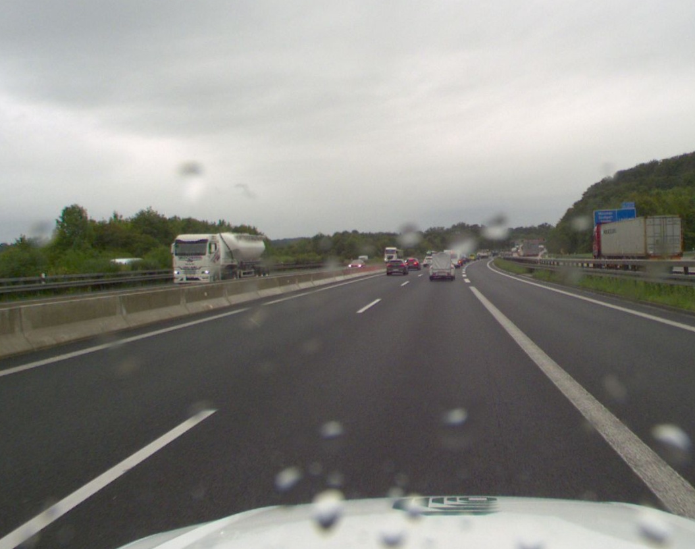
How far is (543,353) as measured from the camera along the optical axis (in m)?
9.72

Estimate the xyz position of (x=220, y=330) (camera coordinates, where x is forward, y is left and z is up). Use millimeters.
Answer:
(14969, 2720, -1231)

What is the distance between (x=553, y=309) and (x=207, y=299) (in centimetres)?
1068

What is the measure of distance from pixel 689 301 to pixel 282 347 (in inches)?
449

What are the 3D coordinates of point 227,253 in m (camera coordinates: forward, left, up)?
(47.48, 8.18, 1.51)

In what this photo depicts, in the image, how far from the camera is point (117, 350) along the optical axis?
12.0 metres

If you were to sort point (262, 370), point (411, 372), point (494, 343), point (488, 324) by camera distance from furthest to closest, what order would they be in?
1. point (488, 324)
2. point (494, 343)
3. point (262, 370)
4. point (411, 372)

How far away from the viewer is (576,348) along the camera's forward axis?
10.1m

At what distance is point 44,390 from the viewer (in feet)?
27.8

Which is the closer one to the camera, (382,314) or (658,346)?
(658,346)

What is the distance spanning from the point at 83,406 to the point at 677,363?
7.44m

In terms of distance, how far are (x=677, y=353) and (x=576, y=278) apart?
22.8 meters

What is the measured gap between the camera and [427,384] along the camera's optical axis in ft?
24.8

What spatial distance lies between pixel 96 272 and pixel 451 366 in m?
40.9

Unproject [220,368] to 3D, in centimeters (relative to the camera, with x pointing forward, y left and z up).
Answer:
(940, 170, -131)

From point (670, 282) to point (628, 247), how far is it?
27.0m

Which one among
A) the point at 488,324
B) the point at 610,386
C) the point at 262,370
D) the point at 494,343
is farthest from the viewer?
the point at 488,324

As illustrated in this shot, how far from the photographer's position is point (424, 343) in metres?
11.2

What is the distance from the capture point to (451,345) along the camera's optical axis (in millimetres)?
11005

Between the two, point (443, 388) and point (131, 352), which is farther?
point (131, 352)

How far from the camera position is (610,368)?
811 cm

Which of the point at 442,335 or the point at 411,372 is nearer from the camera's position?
the point at 411,372

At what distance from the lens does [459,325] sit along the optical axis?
46.7 ft
